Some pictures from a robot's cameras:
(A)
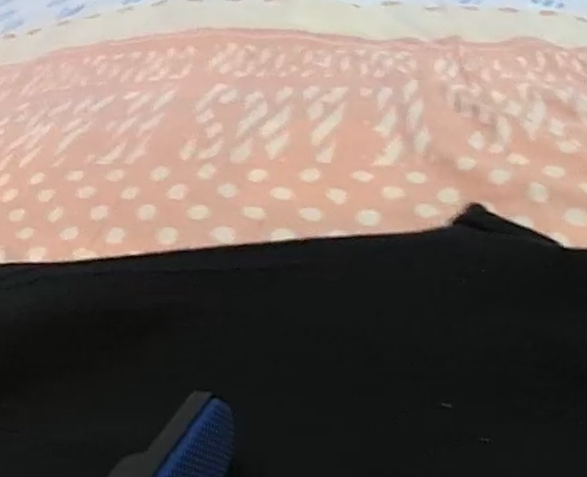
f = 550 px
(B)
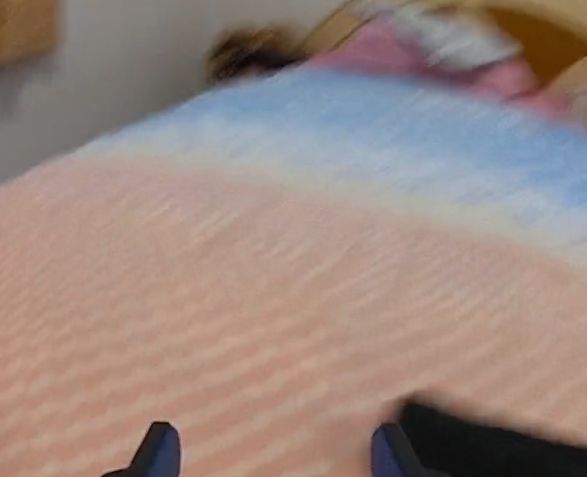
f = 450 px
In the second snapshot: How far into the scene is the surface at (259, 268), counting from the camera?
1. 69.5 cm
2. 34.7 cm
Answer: 2
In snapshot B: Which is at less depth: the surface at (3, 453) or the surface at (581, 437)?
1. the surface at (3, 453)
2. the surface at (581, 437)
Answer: 1
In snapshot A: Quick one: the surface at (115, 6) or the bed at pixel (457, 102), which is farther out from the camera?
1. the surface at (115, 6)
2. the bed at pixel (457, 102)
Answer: 1
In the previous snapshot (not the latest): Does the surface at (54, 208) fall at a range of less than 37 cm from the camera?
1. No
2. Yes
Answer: 2
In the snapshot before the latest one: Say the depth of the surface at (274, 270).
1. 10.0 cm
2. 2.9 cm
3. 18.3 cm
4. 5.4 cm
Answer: 3
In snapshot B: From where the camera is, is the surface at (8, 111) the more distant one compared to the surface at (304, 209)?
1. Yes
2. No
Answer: 1
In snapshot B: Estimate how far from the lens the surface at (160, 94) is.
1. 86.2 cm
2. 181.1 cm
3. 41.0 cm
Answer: 2
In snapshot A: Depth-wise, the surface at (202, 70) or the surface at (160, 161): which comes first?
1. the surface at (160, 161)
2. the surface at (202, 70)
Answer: 1
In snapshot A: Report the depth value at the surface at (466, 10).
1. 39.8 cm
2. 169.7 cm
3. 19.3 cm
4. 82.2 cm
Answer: 1
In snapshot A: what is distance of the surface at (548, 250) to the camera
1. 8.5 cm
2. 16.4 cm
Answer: 2
